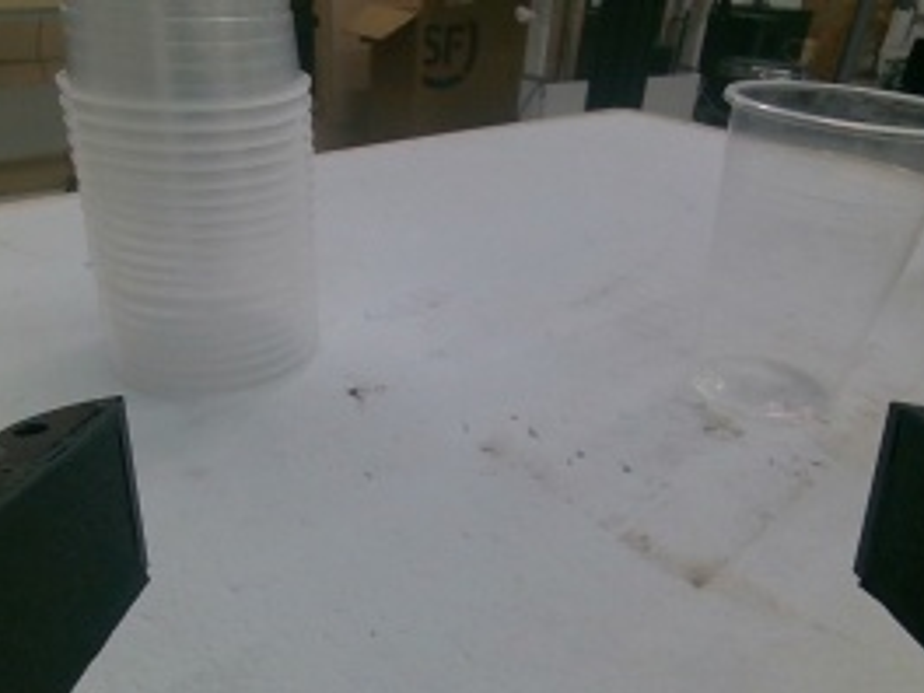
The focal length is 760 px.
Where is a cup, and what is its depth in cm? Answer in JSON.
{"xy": [845, 152], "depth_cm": 20.4}
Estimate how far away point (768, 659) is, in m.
0.17
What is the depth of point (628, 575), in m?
0.18
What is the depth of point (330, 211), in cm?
40.1
